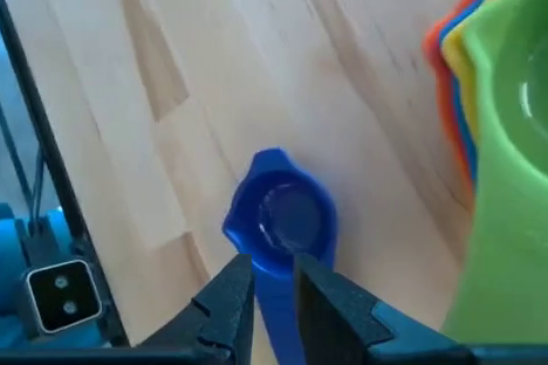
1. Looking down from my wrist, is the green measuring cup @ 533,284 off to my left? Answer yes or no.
no
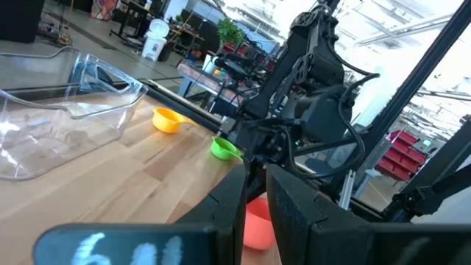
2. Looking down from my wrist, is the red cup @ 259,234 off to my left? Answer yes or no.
no
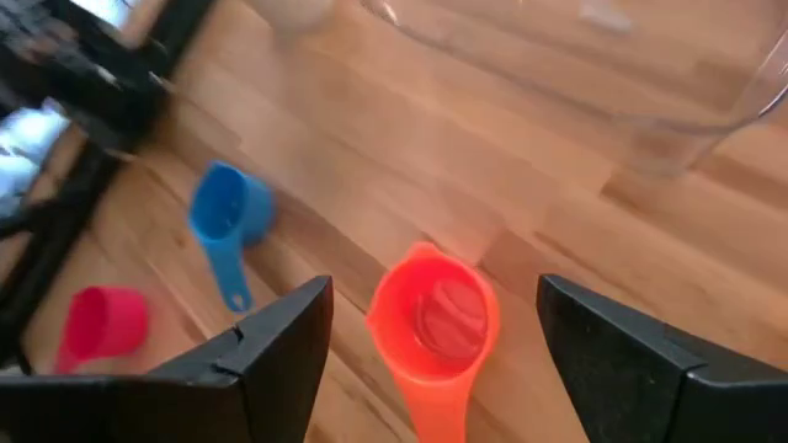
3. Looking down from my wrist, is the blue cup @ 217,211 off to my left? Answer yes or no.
yes
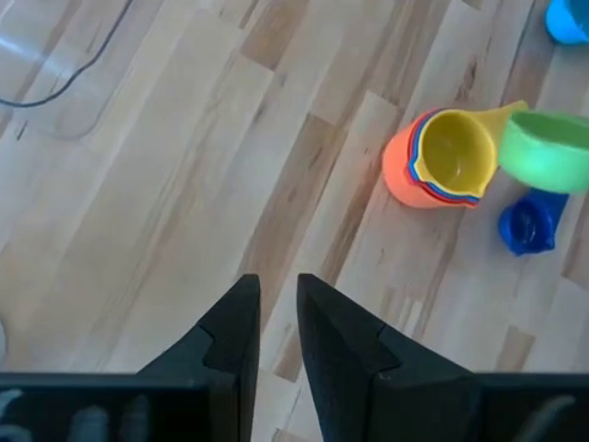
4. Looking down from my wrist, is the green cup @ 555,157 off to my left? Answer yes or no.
no
